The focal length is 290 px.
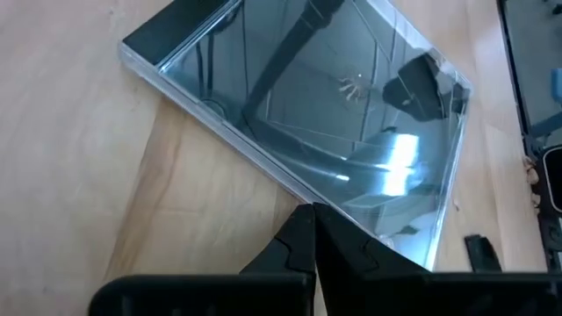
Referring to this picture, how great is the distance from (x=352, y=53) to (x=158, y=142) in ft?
0.403

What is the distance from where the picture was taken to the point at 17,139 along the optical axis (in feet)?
0.289

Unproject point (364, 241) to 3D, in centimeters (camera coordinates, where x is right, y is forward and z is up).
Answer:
(2.1, 7.2, -2.1)

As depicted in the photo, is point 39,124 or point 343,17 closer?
point 39,124

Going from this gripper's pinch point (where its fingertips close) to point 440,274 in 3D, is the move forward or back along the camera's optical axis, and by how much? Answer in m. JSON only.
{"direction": "back", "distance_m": 0.074}

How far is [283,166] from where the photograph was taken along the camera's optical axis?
0.128 m

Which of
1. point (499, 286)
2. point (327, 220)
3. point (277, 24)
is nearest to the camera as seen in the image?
point (499, 286)

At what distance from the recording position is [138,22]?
114 mm

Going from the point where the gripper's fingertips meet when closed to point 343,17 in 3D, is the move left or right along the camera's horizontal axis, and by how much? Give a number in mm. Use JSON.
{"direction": "right", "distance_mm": 27}

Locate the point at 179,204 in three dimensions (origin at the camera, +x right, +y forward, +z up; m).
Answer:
(-0.039, 0.107, -0.017)

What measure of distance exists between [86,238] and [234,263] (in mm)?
50

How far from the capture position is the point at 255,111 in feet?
0.424

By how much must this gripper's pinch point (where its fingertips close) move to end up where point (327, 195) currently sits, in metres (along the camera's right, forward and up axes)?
(0.010, 0.024, 0.003)

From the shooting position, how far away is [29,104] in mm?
92

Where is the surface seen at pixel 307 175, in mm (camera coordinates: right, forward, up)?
(11, 132, -7)

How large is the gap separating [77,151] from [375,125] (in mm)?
140

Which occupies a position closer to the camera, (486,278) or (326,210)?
(486,278)

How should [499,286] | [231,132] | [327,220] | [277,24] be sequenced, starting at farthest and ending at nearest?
[277,24] → [231,132] → [327,220] → [499,286]

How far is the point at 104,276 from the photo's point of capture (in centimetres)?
9.0

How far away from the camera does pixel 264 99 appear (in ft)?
0.437

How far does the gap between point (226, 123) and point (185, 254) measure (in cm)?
5.5

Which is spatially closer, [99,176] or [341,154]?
[99,176]

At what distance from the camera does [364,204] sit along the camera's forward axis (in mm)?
142

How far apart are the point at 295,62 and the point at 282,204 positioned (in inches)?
2.90

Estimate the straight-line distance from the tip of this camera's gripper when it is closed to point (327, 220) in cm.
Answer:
2.3

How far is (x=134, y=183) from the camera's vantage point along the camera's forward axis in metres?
0.102
